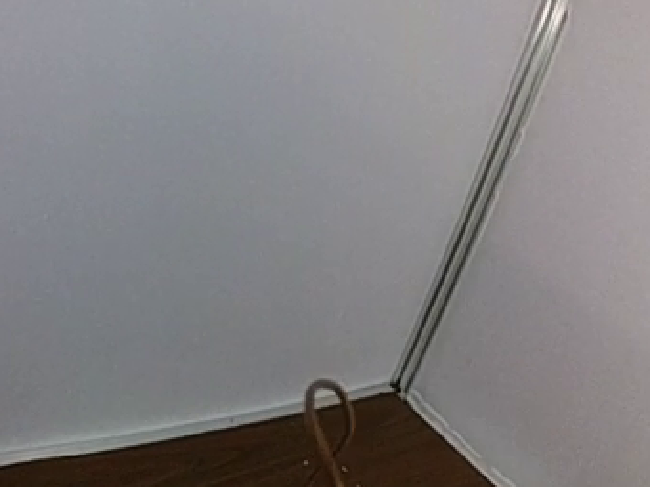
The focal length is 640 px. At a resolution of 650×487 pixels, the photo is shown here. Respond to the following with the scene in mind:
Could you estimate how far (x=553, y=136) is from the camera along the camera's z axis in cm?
94.0

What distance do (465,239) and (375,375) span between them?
0.289 meters

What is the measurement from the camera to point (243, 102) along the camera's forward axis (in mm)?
711

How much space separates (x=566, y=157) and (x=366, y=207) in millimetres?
317

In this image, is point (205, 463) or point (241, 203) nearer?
point (241, 203)

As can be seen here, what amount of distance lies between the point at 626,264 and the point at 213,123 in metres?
0.596

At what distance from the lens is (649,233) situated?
822 mm

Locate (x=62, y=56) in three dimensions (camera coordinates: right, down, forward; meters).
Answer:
(-0.253, -0.178, 0.566)

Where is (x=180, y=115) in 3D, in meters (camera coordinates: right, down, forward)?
(-0.156, -0.137, 0.674)

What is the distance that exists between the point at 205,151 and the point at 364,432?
52.9cm

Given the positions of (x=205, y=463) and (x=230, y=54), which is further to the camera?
(x=205, y=463)

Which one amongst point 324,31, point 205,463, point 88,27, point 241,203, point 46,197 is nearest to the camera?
point 88,27

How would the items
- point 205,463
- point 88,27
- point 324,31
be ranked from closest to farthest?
point 88,27 < point 324,31 < point 205,463

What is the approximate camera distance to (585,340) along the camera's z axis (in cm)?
90.1

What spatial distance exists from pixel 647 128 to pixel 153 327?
0.720 meters

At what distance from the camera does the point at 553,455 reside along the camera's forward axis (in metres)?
0.939

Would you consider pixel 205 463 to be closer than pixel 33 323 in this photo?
No

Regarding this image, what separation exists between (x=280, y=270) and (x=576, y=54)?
551mm

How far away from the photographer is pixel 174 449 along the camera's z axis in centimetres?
83.8

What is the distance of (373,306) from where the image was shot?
3.375 ft

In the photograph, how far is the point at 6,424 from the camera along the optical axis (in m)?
0.716

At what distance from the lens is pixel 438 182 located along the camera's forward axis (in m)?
0.979

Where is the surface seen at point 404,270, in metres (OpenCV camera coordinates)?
(0.128, 0.043, 1.032)
